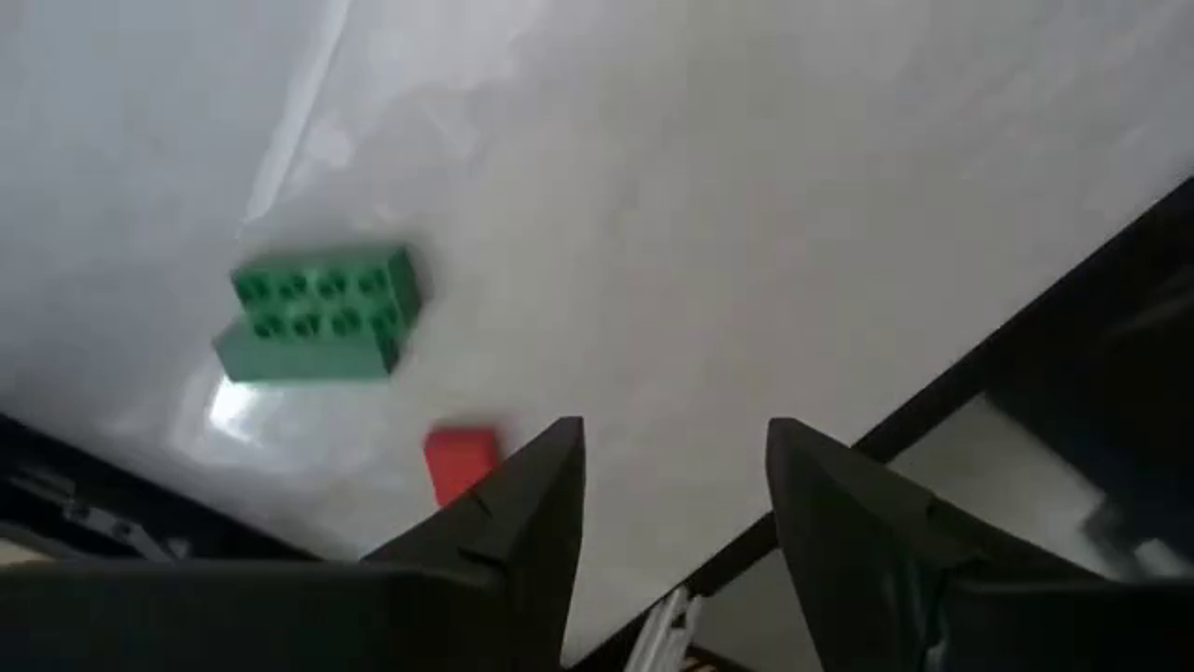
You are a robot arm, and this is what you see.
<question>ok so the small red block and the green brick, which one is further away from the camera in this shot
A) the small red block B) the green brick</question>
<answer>A</answer>
